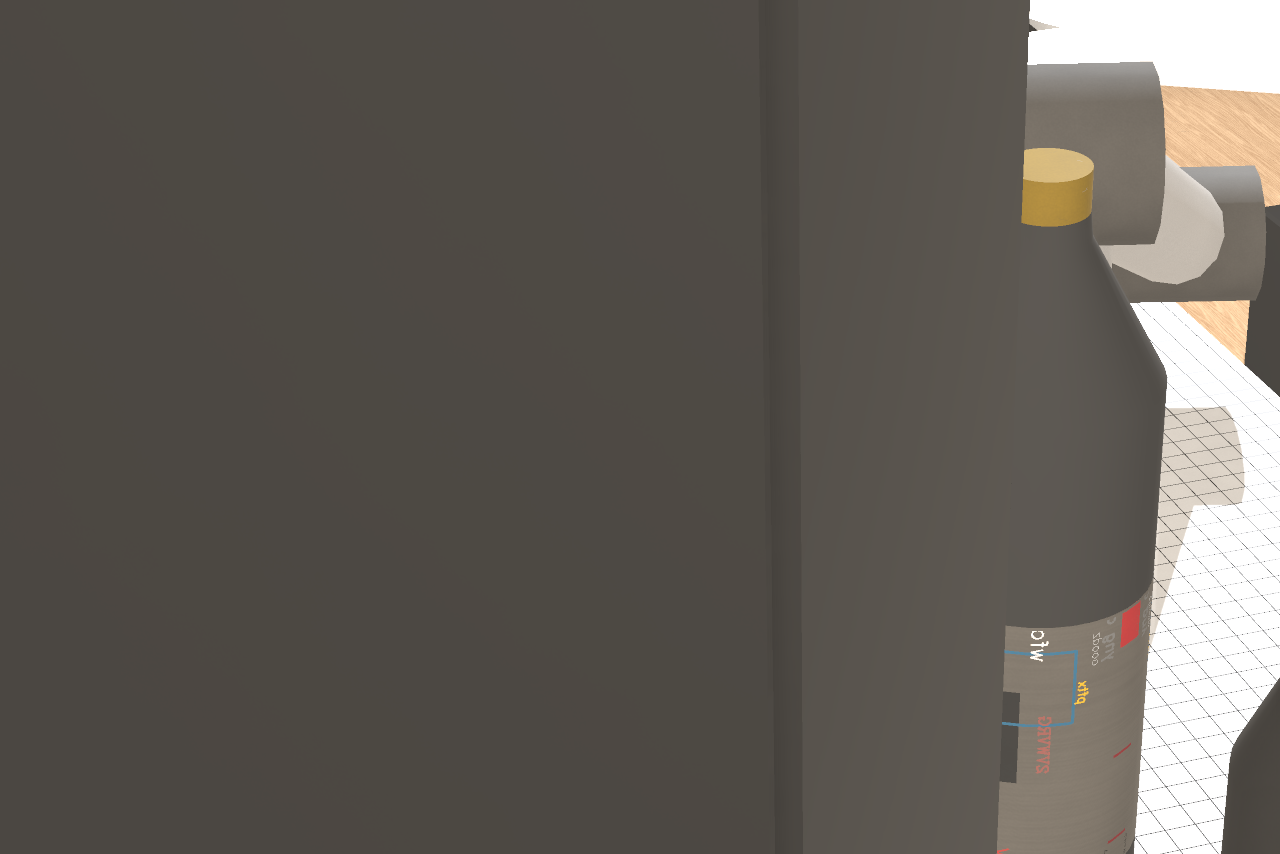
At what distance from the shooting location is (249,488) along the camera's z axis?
688 millimetres

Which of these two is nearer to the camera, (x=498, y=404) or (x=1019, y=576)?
(x=498, y=404)

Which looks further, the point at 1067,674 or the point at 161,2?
the point at 1067,674

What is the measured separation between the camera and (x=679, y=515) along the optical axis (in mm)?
627

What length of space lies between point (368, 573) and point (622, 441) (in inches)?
3.77

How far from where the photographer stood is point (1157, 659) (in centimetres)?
115.5

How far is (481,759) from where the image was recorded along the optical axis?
0.695m

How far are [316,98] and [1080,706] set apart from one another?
1.374 ft

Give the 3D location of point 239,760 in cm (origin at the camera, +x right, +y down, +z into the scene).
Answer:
(-11.5, 9.6, 73.8)

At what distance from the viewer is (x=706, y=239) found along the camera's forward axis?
588 mm

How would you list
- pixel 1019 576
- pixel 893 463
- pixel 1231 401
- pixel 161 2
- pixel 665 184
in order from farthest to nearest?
pixel 1231 401 → pixel 1019 576 → pixel 893 463 → pixel 161 2 → pixel 665 184

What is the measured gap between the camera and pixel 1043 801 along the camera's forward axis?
0.934m

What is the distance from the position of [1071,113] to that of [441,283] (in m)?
0.405

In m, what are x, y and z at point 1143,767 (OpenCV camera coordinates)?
(0.212, 0.143, 1.084)

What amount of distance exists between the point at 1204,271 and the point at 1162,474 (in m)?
0.108

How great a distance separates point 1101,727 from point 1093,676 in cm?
2.4

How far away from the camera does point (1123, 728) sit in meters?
0.935

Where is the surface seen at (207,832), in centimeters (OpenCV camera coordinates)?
(-12.8, 12.0, 75.9)

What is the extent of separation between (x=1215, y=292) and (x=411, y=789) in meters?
0.734

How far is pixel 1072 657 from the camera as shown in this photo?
0.905m

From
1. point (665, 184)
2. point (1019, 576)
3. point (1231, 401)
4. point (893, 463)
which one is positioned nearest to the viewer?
point (665, 184)

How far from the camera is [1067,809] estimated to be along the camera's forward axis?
93.7 centimetres
